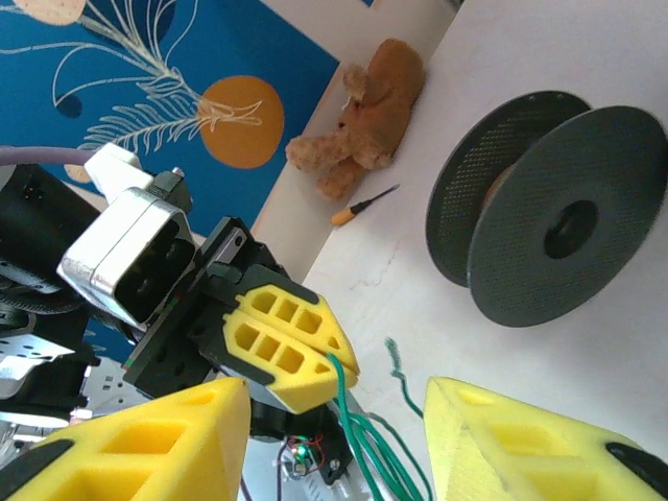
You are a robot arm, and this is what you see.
Please give distance of pixel (135, 429) from pixel (184, 291). Give it in inches. Round it. -> 5in
Any black spool in view? -> yep
